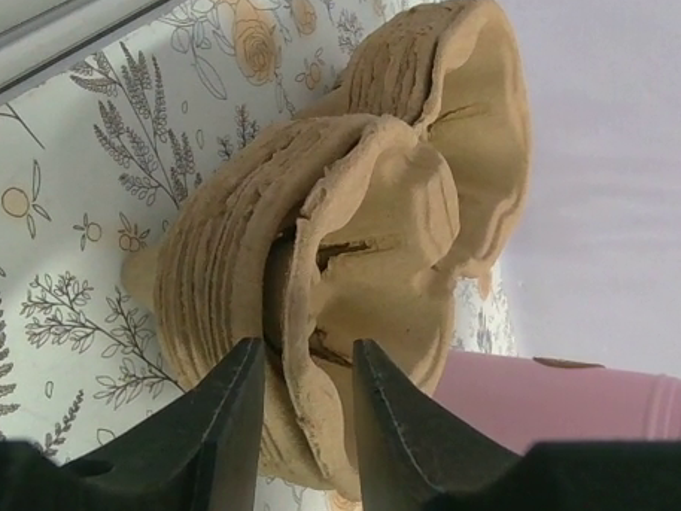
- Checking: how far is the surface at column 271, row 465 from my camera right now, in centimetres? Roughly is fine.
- ~18 centimetres
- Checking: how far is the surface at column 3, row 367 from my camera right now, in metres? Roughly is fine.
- ~0.18 metres
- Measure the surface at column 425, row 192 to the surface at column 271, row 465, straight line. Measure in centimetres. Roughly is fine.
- ~10 centimetres
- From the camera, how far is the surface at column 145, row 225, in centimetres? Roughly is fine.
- ~22 centimetres
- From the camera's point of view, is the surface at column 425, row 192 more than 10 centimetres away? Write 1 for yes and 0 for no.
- 1
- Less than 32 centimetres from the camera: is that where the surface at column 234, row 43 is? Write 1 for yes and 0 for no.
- 1
